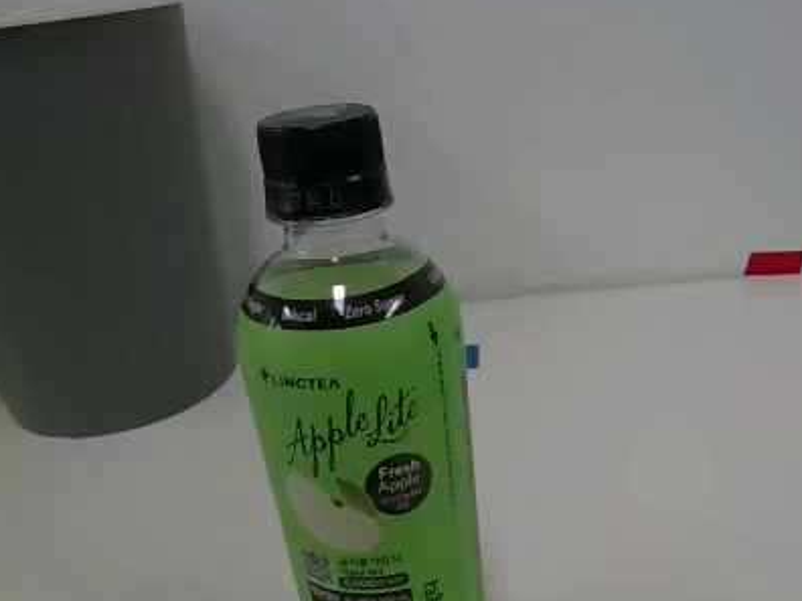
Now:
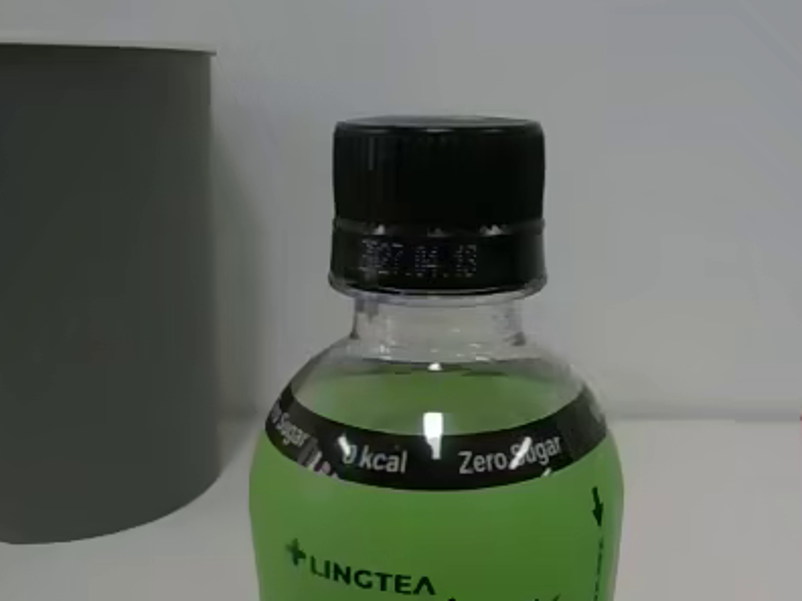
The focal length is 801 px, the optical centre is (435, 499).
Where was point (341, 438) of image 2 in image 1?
[284, 307]
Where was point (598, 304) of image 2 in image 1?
[549, 187]
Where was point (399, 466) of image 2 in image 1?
[312, 317]
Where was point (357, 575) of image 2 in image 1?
[297, 382]
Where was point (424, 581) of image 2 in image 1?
[333, 381]
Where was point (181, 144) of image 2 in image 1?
[167, 88]
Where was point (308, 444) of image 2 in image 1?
[265, 312]
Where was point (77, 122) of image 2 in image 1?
[82, 82]
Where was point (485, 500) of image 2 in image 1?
[361, 333]
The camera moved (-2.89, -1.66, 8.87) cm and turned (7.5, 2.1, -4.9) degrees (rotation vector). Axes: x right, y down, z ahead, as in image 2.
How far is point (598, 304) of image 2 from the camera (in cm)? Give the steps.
In image 1: (549, 187)
Lens distortion: small
Corrected for the turn = (549, 187) rotated by (-7.5, -2.1, 4.9) degrees = (536, 313)
Shift in x = 536 - 598 = -62 px
Pixels from centre = 536 - 435 = 101 px
Depth = (focal length · move right - pixels from centre · move ahead) / shift = (801 · (-2.89) - 101 · 8.87) / (-62) = (-2314.89 - 895.87) / (-62) = -3210.76 / (-62) = 51.8 cm
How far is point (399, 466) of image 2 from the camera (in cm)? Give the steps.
In image 1: (312, 317)
Lens distortion: small
Corrected for the turn = (312, 317) rotated by (-7.5, -2.1, 4.9) degrees = (296, 413)
Shift in x = 296 - 399 = -103 px
Pixels from centre = 296 - 435 = -139 px
Depth = (focal length · move right - pixels from centre · move ahead) / shift = (801 · (-2.89) - (-139) · 8.87) / (-103) = (-2314.89 - (-1232.93)) / (-103) = -1081.96 / (-103) = 10.5 cm
